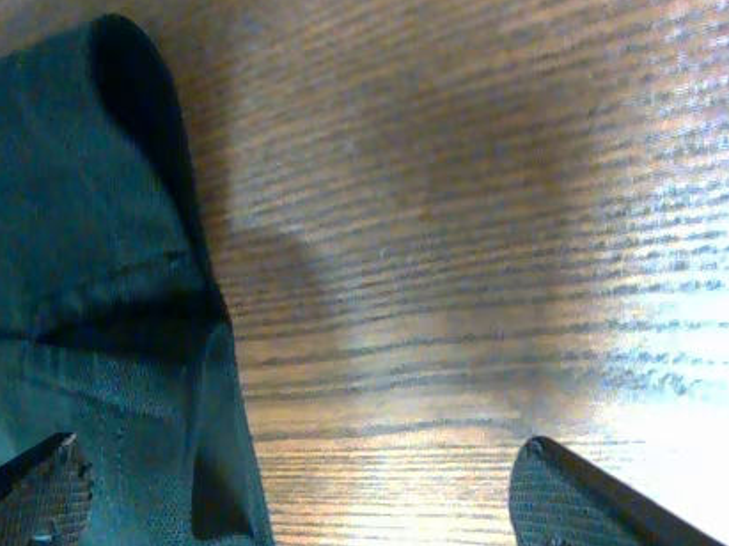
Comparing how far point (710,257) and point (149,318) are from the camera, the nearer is point (710,257).
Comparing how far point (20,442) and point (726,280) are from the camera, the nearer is point (726,280).
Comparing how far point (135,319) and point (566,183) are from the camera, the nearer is point (566,183).
